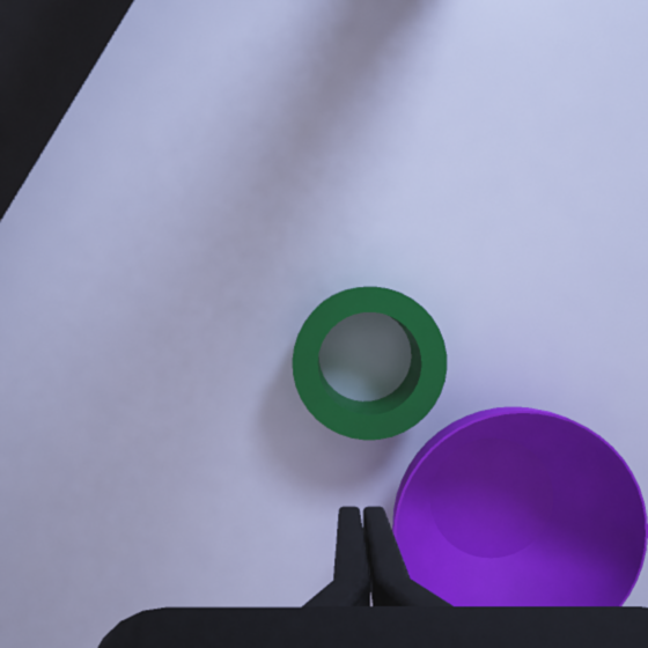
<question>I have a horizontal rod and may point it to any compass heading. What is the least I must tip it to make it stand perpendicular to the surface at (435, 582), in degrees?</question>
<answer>34</answer>
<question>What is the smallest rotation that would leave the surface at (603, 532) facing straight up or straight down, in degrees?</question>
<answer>61</answer>
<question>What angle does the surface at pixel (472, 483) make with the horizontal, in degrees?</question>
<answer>0</answer>
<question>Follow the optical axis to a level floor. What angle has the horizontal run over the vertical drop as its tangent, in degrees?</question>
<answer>4</answer>
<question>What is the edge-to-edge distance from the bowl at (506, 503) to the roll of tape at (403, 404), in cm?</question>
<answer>1.4</answer>
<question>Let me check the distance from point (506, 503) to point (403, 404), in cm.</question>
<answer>13.5</answer>
